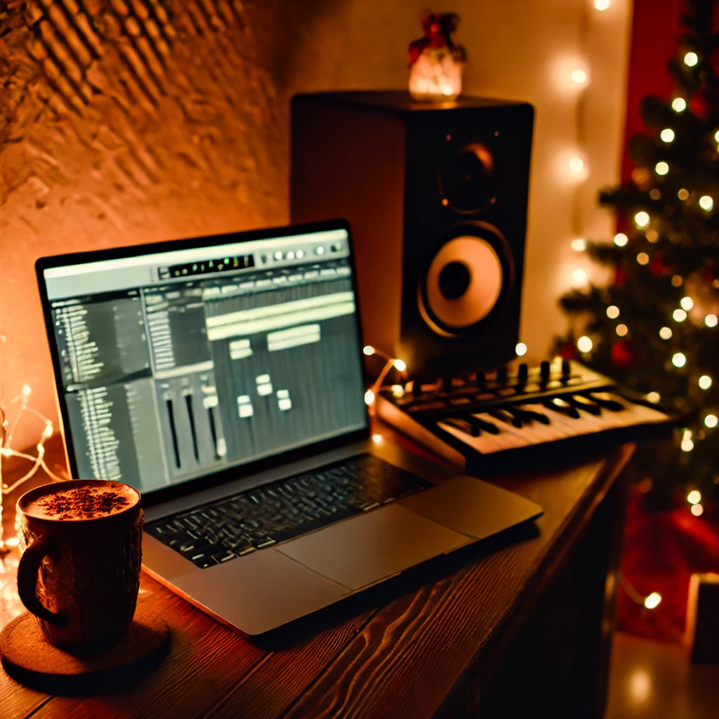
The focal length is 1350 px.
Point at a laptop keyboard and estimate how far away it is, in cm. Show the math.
Position in the image: (283, 510)
Opposite edges: (162, 542), (421, 477)
Size in pixels = √((421 − 162)² + (542 − 477)²) = 267 px
Physical size ≈ 22.5 cm
Distance from the camera = focal length × physical size / size in pixels = 1350 × 22.5 / 267 = 113.8 cm
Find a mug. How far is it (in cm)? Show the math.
Position in the image: (81, 560)
Opposite edges: (79, 479), (82, 649)
Size in pixels = √((82 − 79)² + (649 − 479)²) = 170 px
Physical size ≈ 11.8 cm
Distance from the camera = focal length × physical size / size in pixels = 1350 × 11.8 / 170 = 93.7 cm
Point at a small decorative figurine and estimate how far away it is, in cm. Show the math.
Position in the image: (437, 60)
Opposite edges: (432, 99), (441, 12)
Size in pixels = √((441 − 432)² + (99 − 12)²) = 87 px
Physical size ≈ 9.1 cm
Distance from the camera = focal length × physical size / size in pixels = 1350 × 9.1 / 87 = 141.2 cm
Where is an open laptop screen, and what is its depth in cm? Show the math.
Position in the image: (203, 352)
Opposite edges: (57, 380), (356, 323)
Size in pixels = √((356 − 57)² + (380 − 323)²) = 304 px
Physical size ≈ 26.5 cm
Distance from the camera = focal length × physical size / size in pixels = 1350 × 26.5 / 304 = 117.7 cm
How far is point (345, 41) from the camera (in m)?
1.580
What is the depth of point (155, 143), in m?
1.358
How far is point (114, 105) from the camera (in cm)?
130.2
